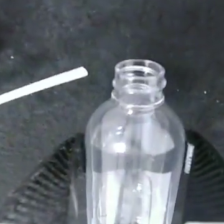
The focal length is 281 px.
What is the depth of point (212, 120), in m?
0.136
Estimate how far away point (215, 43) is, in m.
0.117
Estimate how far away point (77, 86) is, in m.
0.131
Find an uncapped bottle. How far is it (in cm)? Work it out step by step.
Pixel: (134, 109)
Edges: (85, 158), (184, 158)
Apparent span = 184 - 85 = 99 px
Actual span: about 4.2 cm
Depth = focal length * actual span / apparent span = 281 * 4.2 / 99 = 11.9 cm
